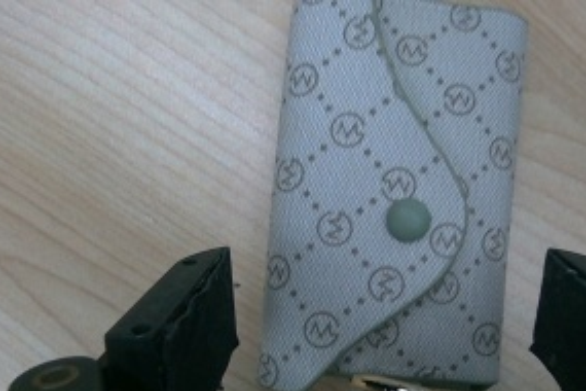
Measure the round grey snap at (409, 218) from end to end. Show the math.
Physical size ~ 1.0 cm
Opposite edges: (409, 198), (409, 241)
Size in the image = 241 - 198 = 43 px
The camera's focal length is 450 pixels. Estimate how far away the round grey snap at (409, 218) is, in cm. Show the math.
Distance from the camera = focal length * physical size / size in the image = 450 * 1.0 / 43 = 10.5 cm
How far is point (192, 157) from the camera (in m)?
0.130
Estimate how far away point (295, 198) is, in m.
0.109
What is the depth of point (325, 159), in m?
0.109
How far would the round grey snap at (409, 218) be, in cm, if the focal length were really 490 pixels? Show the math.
Distance from the camera = focal length * physical size / size in the image = 490 * 1.0 / 43 = 11.4 cm
